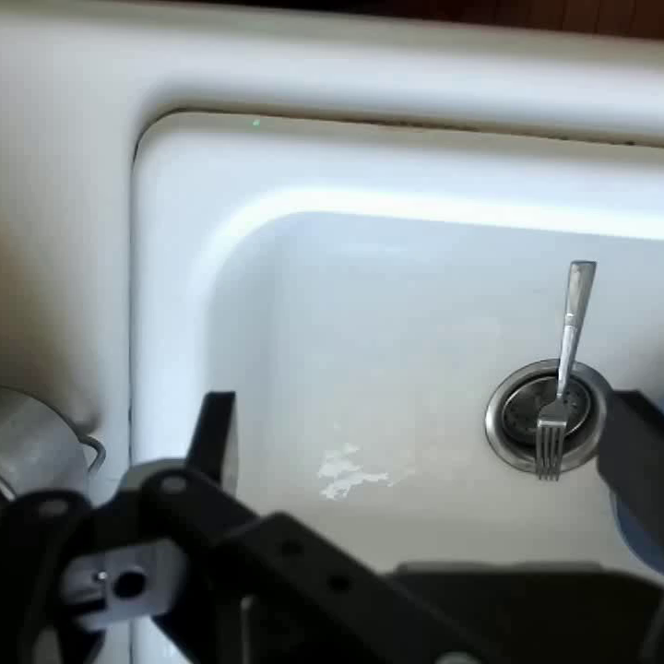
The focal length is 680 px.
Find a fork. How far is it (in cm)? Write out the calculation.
Location: (553, 413)
Opposite edges: (543, 478), (580, 261)
Size in the image = √((580 − 543)² + (478 − 261)²) = 220 px
True size ≈ 19.7 cm
Distance from the camera = focal length × true size / size in the image = 680 × 19.7 / 220 = 60.9 cm
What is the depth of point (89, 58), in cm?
34.5
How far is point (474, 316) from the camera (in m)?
0.560
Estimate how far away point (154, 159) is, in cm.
35.2
